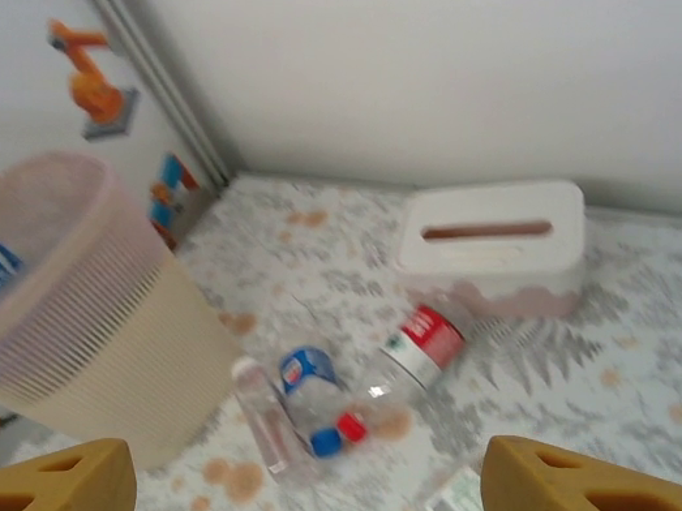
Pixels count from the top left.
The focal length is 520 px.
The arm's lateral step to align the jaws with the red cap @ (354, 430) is 4.8 cm to the right.
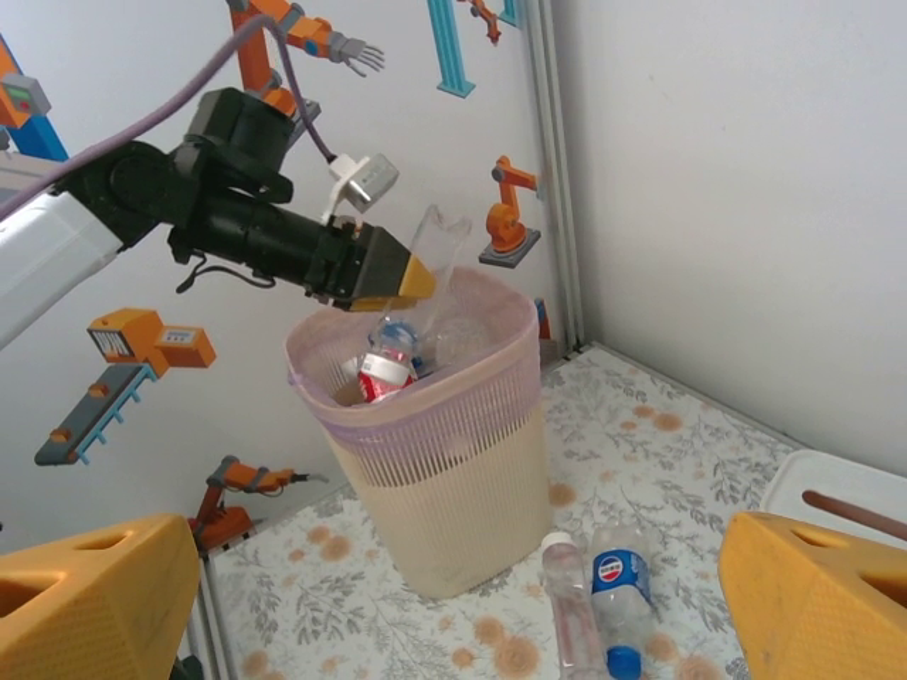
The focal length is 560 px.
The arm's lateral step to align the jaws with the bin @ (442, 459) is 1.2 cm to the left.
